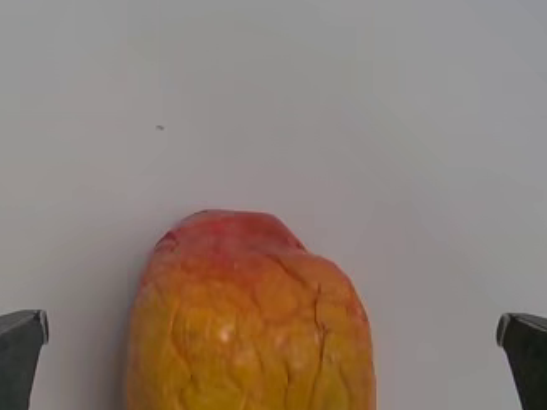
- Please tell me the depth of the point at (x=196, y=218) as seen from the camera. [inches]
= 6.3
- Which is the closer of the two, the point at (x=266, y=246) or the point at (x=211, y=392)?
= point at (x=211, y=392)
- Along the viewing direction, how far away is the point at (x=298, y=275) (inches)?
= 5.4
